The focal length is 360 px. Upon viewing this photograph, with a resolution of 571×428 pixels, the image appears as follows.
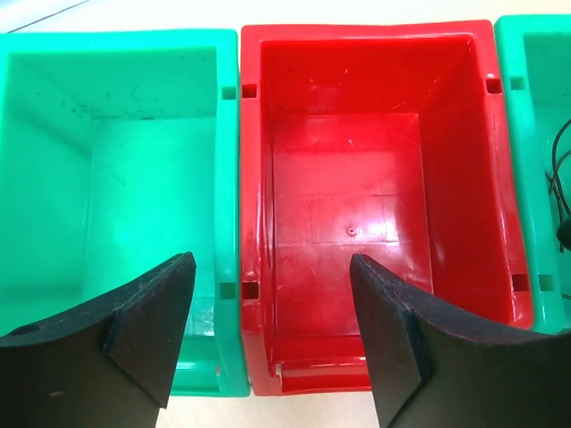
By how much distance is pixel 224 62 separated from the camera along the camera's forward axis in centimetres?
16.4

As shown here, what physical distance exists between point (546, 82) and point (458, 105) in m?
0.068

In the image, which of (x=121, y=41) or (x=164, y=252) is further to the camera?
(x=164, y=252)

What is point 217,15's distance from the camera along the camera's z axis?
0.263 metres

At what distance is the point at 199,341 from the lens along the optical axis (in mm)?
203

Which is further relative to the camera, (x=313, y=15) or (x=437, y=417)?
(x=313, y=15)

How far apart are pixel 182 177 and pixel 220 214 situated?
9.5 cm

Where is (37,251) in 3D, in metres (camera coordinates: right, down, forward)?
(-0.128, 0.019, 0.183)

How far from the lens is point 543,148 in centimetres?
23.2

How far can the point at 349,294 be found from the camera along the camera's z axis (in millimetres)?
218

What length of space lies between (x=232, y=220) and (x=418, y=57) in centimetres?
12.3

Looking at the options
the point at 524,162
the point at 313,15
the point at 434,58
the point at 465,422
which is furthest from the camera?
the point at 313,15

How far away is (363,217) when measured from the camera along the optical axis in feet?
0.745

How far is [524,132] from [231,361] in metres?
0.161

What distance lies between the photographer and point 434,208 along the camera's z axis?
21.6cm

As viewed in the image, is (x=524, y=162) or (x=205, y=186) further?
(x=205, y=186)

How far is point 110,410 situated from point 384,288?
0.076 metres

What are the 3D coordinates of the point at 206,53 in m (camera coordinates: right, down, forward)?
(-0.037, -0.076, 0.171)

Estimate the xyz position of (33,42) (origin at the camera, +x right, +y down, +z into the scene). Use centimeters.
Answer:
(-11.8, -8.0, 16.9)

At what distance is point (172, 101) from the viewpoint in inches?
8.52

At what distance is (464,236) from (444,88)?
83mm

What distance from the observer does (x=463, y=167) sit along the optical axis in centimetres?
18.0

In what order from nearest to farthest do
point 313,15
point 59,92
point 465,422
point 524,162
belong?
point 465,422 → point 524,162 → point 59,92 → point 313,15
